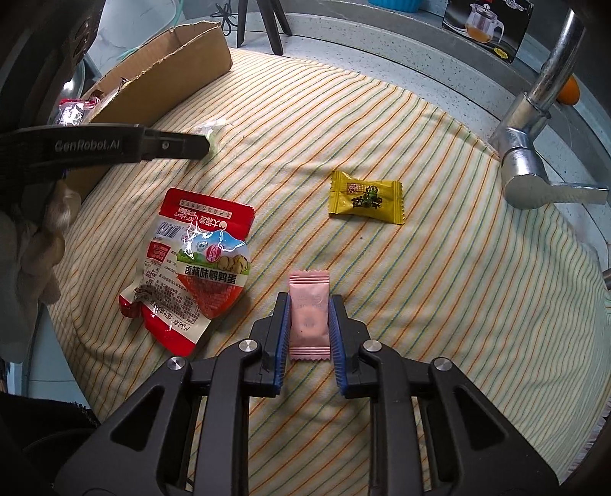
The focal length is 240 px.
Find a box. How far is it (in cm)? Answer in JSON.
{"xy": [185, 57], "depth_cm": 15.7}
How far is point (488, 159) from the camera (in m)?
0.150
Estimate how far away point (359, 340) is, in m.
0.083
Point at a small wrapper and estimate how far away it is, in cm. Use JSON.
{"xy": [378, 200], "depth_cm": 13.5}
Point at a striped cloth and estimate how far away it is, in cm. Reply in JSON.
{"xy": [491, 286], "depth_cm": 11.9}
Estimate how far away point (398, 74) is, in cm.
25.2
